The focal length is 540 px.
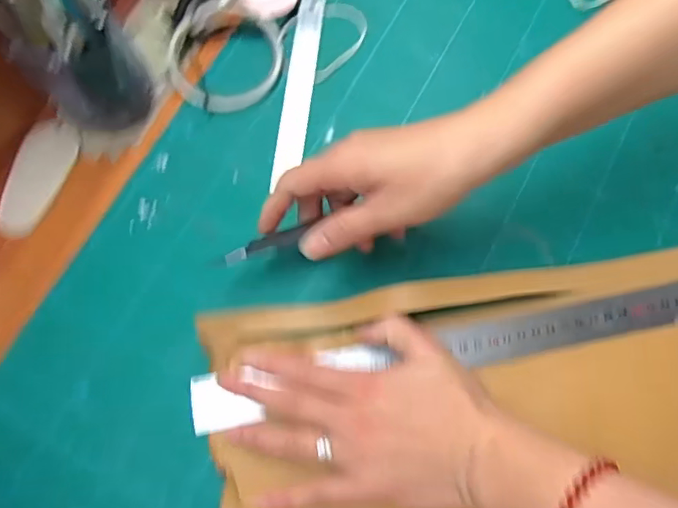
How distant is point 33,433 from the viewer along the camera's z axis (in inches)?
13.59

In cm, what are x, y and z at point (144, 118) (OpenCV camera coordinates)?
(-15.1, -10.5, 42.0)

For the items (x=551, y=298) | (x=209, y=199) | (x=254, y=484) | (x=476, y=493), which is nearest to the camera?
(x=476, y=493)

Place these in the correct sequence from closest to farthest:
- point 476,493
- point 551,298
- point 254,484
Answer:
1. point 476,493
2. point 254,484
3. point 551,298

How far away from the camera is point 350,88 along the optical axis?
0.417 meters

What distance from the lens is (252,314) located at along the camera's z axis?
1.177ft

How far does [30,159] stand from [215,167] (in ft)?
0.455

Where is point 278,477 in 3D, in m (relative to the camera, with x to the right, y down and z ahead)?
(-0.036, 0.135, 0.321)

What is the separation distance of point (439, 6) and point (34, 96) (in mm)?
321

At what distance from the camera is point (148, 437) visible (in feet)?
1.139

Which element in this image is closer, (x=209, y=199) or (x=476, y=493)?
(x=476, y=493)

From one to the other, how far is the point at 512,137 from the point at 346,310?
6.00 inches

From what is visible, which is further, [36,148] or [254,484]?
[36,148]

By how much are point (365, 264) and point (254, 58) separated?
0.620ft

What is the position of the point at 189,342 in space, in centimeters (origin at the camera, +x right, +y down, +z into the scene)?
(-10.2, 6.1, 36.8)

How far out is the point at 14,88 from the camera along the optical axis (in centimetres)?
38.7

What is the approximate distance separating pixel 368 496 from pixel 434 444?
2.03 inches

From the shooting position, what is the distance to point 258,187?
1.309 feet

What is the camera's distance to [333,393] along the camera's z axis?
0.329 metres

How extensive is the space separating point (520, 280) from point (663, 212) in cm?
12.1

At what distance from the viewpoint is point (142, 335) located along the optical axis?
0.369 meters

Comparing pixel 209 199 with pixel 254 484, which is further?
pixel 209 199

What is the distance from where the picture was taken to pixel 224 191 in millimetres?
399
